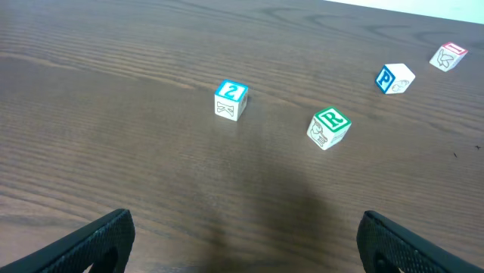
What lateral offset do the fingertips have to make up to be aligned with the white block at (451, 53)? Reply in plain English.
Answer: The left-right offset of the white block at (451, 53) with respect to the end effector is 0.315 meters right.
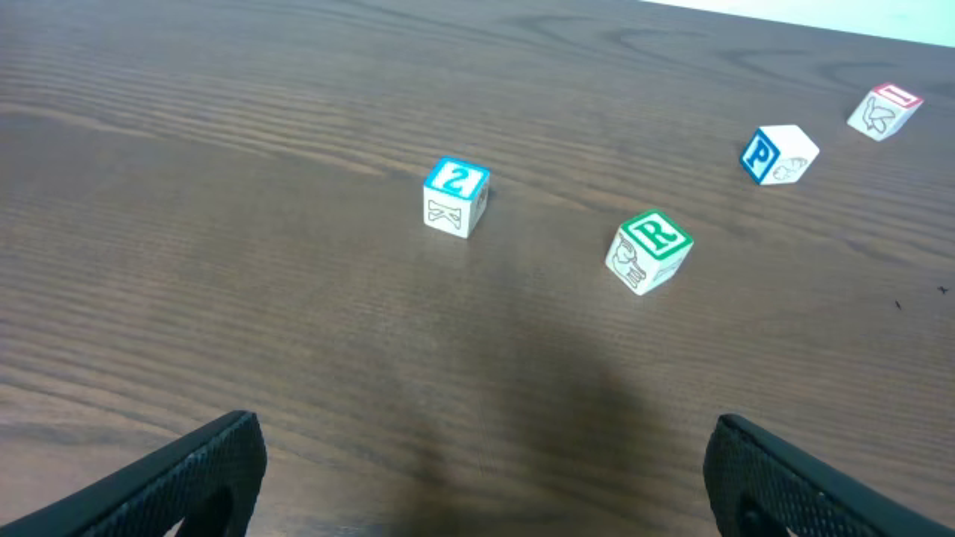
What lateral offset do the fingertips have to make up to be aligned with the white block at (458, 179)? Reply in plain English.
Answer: The left-right offset of the white block at (458, 179) with respect to the end effector is 0.012 meters left.
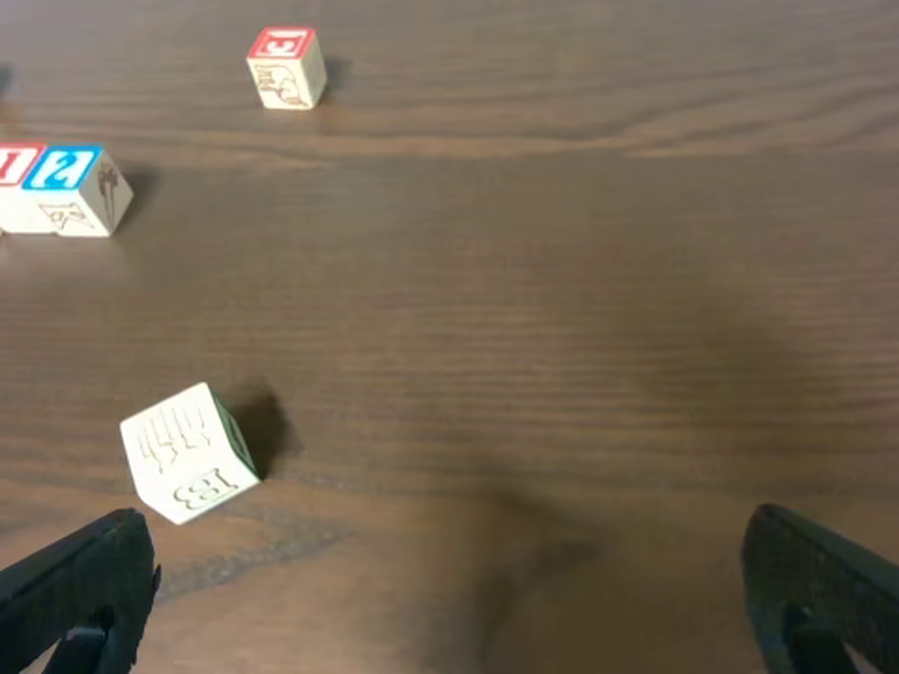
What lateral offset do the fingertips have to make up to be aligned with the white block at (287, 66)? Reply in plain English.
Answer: The left-right offset of the white block at (287, 66) with respect to the end effector is 0.079 meters left.
